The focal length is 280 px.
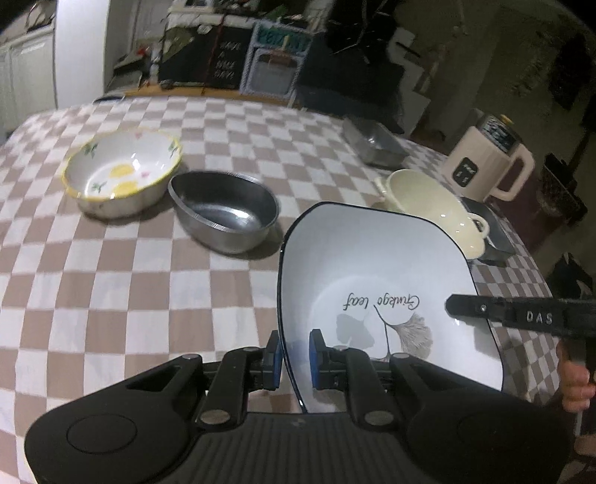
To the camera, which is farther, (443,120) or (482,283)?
(443,120)

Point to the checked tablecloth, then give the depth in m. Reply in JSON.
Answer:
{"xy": [111, 282], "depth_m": 0.217}

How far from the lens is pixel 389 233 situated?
206 millimetres

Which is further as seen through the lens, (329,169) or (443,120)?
(443,120)

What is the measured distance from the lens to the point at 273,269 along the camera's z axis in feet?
0.925

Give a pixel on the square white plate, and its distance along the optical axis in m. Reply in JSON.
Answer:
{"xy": [376, 275], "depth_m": 0.209}

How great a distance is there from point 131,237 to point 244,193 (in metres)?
0.133

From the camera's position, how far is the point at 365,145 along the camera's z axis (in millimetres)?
451

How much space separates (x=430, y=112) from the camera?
2.236 metres

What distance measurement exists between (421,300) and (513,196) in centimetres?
55.0

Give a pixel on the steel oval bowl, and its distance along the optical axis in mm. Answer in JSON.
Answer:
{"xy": [223, 212], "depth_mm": 301}

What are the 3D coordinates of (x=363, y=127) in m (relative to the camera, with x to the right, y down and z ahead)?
(0.143, -0.312, 0.533)

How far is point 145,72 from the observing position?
1477 millimetres

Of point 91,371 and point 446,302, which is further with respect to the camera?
point 446,302

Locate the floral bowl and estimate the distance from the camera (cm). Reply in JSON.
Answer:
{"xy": [119, 171], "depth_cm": 28.4}

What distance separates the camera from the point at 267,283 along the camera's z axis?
0.884 feet

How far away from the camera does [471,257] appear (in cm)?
34.6

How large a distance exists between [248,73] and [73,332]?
79.54 inches

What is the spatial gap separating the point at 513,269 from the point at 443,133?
2824 millimetres

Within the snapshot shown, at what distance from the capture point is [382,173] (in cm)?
48.2

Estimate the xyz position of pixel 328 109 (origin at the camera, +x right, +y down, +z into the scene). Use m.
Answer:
(0.197, -1.033, 1.550)
